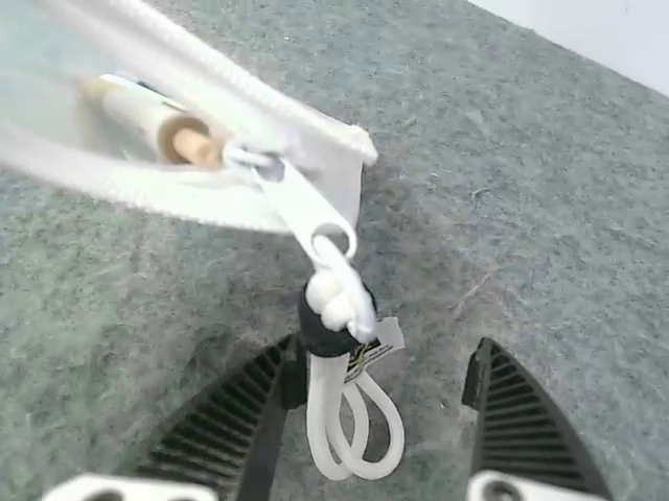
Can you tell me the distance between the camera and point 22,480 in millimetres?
197

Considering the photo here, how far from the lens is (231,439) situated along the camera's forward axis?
0.090 meters

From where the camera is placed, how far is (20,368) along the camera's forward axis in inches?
8.60

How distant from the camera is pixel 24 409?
8.30 inches

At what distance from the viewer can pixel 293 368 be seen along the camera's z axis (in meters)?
0.117

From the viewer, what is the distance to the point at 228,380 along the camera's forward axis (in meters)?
0.105

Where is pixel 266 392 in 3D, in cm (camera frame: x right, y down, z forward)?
(-1.7, 3.1, 10.4)

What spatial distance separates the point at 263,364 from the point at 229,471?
0.032 metres

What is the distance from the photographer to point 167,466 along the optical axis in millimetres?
81

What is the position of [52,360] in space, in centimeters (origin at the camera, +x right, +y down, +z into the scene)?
(-13.6, 5.1, 22.2)

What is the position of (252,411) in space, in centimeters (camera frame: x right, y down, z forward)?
(-1.9, 3.3, 9.7)

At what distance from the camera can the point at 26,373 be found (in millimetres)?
218

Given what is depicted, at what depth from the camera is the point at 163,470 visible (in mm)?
80
